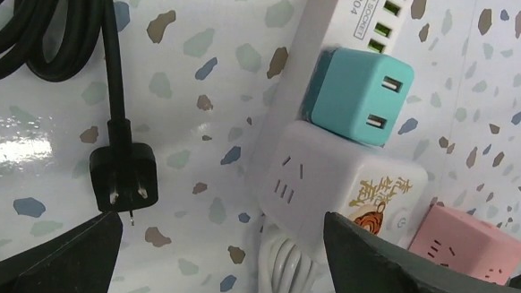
Which side of the teal plug near <360, 103> is its near side to the gripper, left or right, as the camera sees it? Answer: left
If the loose black plug near <125, 189> and the teal plug near <360, 103> exchange spots in this image, where does the loose black plug near <125, 189> sit relative to the teal plug near <360, 103>, left or right? Answer: right
If the photo were rotated 180 degrees, which side of the white cube near <324, 185> would the loose black plug near <125, 189> be on, left or right? Answer: right
Seen from the wrist camera, if a straight sideways move brings the gripper against the white cube near <324, 185>, which side of the white cube near <324, 185>, left or right, gets touched? Answer: left
